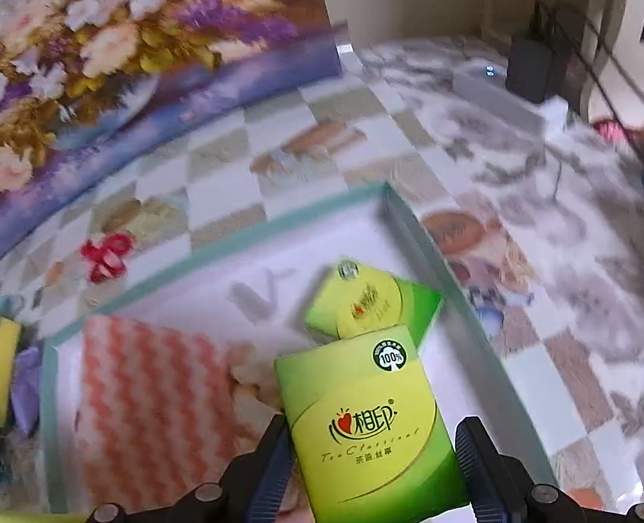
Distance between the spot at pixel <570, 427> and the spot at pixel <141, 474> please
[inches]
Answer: approx. 9.4 inches
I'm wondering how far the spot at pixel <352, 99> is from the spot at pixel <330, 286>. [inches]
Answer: approx. 9.4 inches
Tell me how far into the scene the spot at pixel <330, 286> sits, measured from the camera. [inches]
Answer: approx. 7.8 inches
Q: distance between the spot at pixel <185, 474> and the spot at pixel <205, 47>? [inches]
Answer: approx. 15.9 inches
